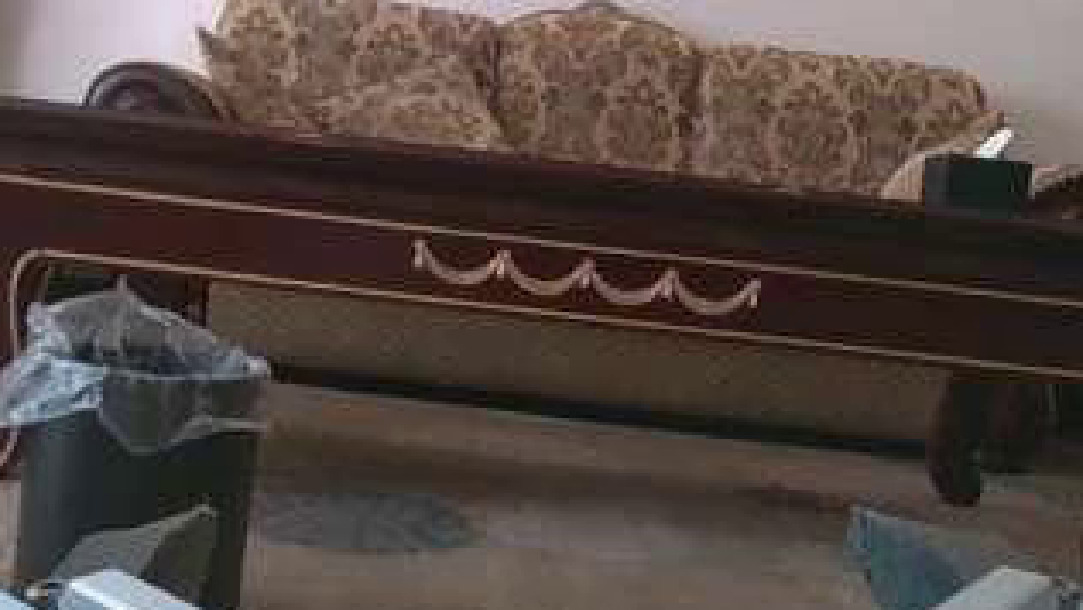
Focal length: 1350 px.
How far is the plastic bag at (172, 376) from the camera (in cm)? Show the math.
Physical span ≈ 22.0 cm
Edges: (21, 353), (262, 391)
Apparent span = √((262 − 21)² + (391 − 353)²) = 244 px
Distance from the camera = focal length × physical span / apparent span = 1350 × 22.0 / 244 = 121.7 cm
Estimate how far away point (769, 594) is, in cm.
168.6
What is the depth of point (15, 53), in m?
3.922
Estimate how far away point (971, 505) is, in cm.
244.5
